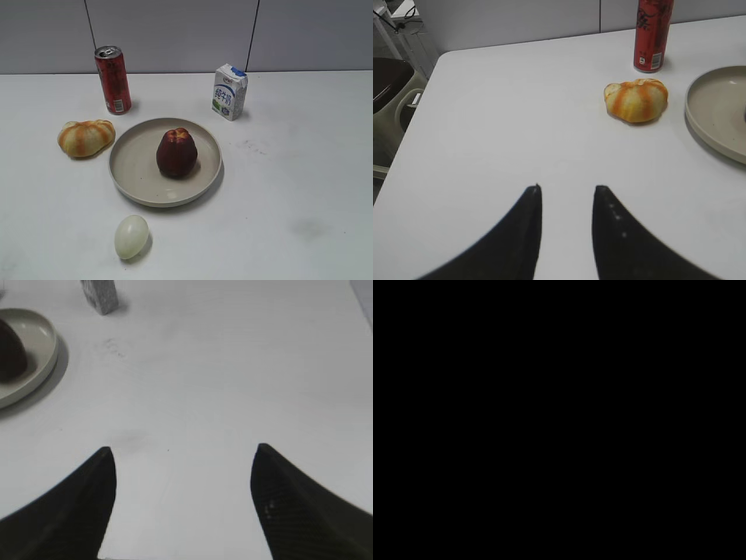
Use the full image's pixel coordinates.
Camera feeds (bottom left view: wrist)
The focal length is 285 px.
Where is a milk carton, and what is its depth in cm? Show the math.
Position in the image: (99, 295)
Opposite edges: (86, 299), (116, 292)
Apparent span = sqrt((116 - 86)**2 + (299 - 292)**2) = 31 px
Actual span ~ 5.2 cm
Depth = focal length * actual span / apparent span = 285 * 5.2 / 31 = 47.8 cm
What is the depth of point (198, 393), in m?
0.379
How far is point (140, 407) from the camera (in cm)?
37.4
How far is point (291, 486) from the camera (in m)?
0.087
